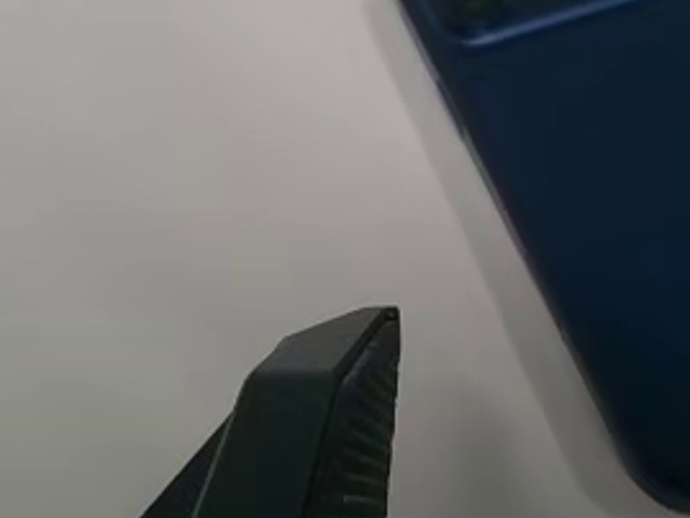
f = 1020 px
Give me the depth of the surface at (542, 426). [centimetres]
16.3 cm.

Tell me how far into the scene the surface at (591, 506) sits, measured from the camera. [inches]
5.9 in.

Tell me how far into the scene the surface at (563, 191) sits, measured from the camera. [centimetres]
18.8 cm.

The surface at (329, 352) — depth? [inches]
3.3 in.

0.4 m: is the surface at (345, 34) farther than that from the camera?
Nope.

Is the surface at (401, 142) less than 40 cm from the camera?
Yep.

